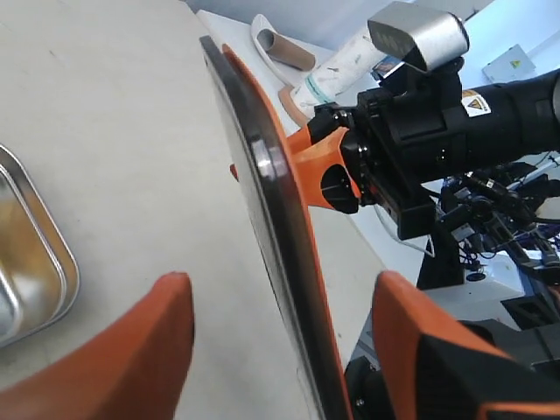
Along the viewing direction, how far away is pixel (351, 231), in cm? Approximately 87 centimetres
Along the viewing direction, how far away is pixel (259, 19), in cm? Approximately 120 centimetres
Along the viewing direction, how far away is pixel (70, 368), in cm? Approximately 7 centimetres
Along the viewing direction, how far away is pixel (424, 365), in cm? Approximately 8 centimetres
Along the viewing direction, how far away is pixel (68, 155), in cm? Approximately 43 centimetres
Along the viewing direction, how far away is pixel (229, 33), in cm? Approximately 104 centimetres
